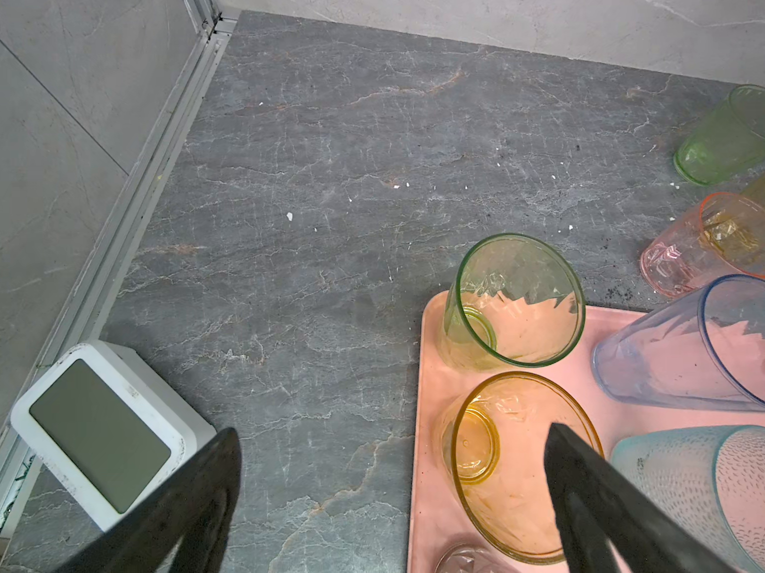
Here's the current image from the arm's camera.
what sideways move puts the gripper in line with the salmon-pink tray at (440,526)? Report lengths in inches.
1.6 inches to the right

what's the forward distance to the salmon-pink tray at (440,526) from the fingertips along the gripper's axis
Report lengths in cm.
9.4 centimeters

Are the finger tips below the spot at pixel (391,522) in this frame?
no

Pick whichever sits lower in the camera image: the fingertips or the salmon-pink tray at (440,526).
the salmon-pink tray at (440,526)

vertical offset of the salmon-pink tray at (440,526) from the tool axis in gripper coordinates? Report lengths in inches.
8.9 inches down

